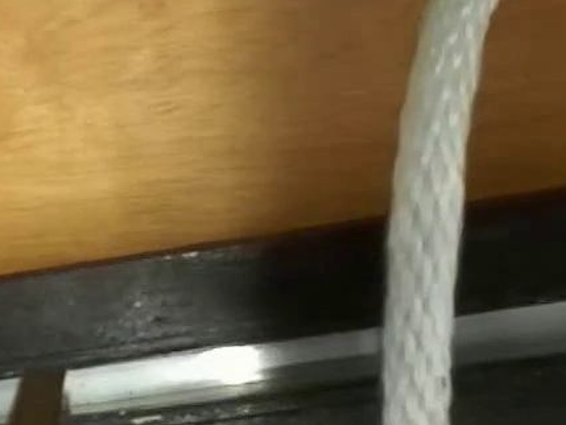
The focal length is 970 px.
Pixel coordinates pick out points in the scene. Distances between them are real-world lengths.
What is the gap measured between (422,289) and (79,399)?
0.10 metres

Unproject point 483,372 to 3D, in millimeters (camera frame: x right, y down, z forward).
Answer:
(51, 42, 256)

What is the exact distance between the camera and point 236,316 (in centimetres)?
25.4

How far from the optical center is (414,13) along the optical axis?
30.1cm

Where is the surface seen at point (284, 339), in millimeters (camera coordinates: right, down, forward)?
(0, 34, 255)

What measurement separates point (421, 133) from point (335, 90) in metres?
0.07

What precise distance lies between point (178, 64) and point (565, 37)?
114 mm

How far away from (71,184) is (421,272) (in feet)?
0.41

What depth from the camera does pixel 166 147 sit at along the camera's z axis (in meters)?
0.30

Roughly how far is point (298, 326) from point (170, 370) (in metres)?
0.04

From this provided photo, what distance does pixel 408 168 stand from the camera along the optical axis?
0.24m

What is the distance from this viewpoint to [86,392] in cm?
25.7

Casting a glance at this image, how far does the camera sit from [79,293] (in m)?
0.25

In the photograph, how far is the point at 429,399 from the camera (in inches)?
9.46

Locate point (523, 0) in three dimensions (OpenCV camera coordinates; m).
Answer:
(0.068, -0.061, 0.301)

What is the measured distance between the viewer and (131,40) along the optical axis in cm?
30.2

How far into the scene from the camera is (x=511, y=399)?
0.26m
